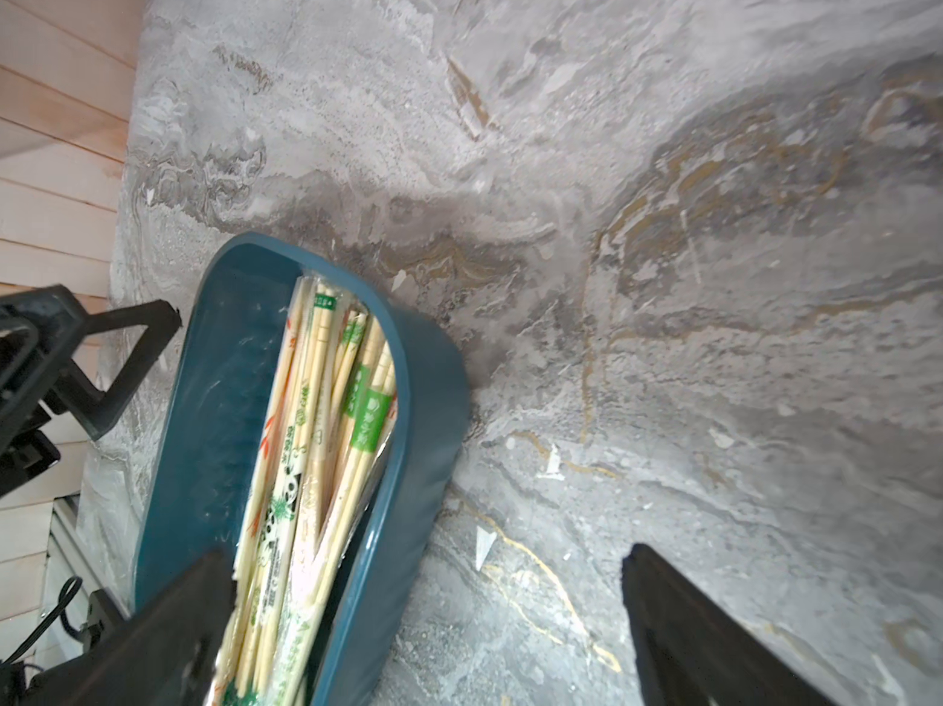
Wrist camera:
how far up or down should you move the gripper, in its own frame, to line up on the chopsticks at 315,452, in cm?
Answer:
Down 5.9 centimeters.
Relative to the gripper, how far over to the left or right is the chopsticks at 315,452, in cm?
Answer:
Left 6.4 centimeters.
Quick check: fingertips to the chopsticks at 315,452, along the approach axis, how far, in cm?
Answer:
10.6 centimeters.
